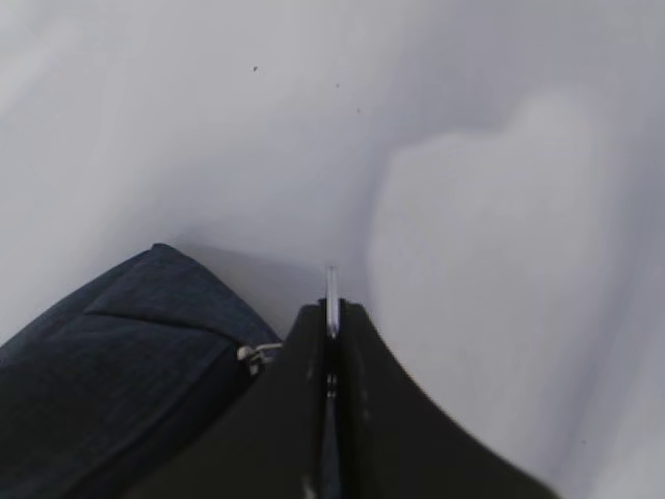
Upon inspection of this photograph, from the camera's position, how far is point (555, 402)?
0.642 ft

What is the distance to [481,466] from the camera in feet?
0.201

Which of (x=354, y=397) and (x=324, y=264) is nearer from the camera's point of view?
(x=354, y=397)

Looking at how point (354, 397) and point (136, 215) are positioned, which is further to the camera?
point (136, 215)

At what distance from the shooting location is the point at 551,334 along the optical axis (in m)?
0.195

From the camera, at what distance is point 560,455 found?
0.643 ft

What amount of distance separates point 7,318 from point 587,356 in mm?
252

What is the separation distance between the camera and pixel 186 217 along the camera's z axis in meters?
0.221

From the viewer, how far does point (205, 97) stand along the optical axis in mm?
218

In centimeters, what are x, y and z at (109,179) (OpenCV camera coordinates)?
(-10.0, -2.3, 22.7)

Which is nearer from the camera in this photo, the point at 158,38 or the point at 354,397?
the point at 354,397

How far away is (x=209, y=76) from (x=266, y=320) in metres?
0.107

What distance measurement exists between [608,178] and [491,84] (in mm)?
55

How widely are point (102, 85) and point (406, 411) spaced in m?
0.209

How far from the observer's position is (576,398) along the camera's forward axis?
194 millimetres

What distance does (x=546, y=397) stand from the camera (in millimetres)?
196

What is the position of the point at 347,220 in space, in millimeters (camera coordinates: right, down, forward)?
(5, -4, 209)

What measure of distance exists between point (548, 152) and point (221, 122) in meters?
0.131

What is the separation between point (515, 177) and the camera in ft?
0.641

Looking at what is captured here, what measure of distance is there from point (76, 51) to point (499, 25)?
0.593 ft

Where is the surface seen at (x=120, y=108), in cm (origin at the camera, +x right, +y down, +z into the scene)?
(-9.4, -5.4, 22.5)
